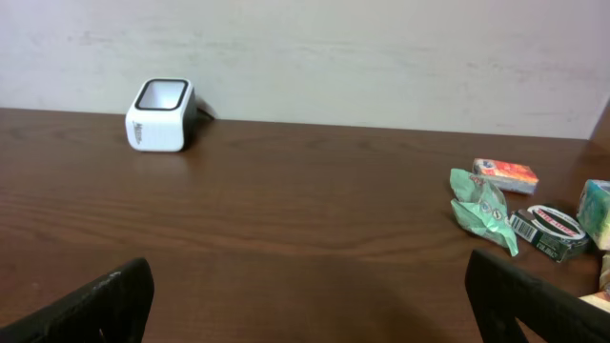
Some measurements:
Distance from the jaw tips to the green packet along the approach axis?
24 centimeters or so.
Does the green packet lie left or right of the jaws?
right
